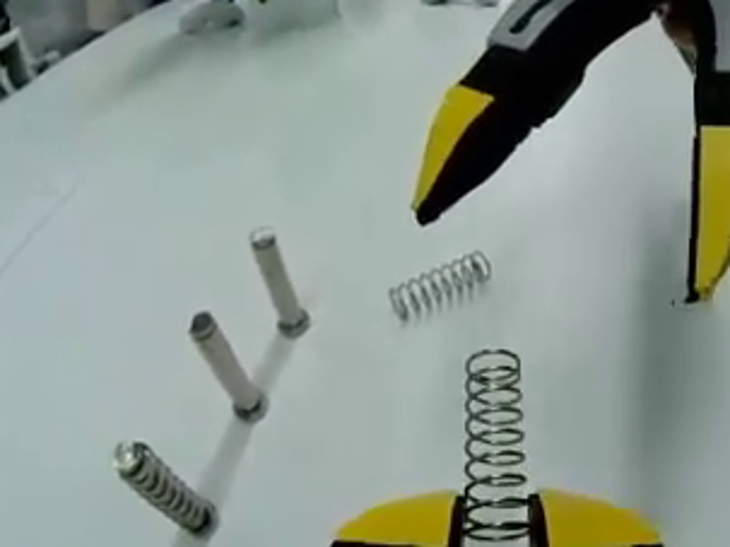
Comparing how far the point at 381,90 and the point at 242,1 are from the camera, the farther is the point at 242,1.
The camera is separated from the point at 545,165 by 329 millimetres.
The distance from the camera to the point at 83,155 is 494 millimetres.
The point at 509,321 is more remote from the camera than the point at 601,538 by 160 millimetres.
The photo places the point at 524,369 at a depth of 215 millimetres.
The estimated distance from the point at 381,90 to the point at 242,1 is 496 millimetres.
